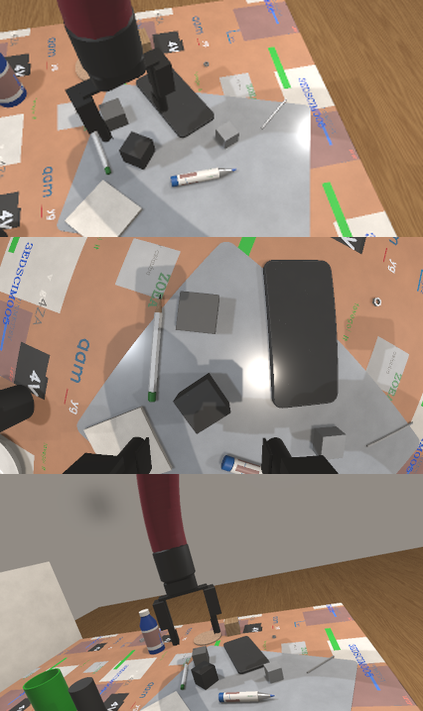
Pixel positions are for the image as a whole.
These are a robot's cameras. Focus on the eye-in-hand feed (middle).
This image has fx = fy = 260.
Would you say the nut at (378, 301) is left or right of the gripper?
Right.
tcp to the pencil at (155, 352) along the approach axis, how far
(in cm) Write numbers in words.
Eleven centimetres.
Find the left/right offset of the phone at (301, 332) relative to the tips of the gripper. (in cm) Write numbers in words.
Right by nine centimetres.
